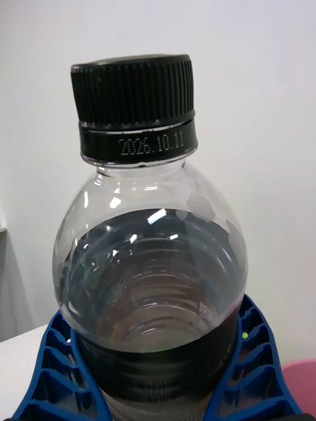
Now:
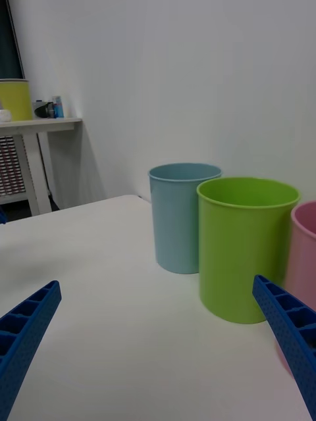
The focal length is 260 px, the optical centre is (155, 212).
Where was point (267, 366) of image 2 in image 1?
out of view
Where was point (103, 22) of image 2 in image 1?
[30, 142]
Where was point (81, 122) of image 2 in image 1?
[5, 232]
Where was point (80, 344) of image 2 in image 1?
out of view
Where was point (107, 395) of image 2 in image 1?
out of view
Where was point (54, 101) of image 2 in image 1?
out of view
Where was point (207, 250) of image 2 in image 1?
out of view
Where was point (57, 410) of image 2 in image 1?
out of view
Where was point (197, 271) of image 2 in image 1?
out of view
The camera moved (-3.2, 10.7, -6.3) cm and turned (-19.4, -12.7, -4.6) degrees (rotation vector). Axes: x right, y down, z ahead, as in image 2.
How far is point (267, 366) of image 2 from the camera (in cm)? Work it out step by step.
Same point in image 1: out of view, so can't triangulate
Estimated depth ≈ 37.0 cm
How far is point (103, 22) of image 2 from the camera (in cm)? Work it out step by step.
Same point in image 1: (30, 142)
Lens distortion: too large to triangulate
Estimated depth ≈ 100.7 cm
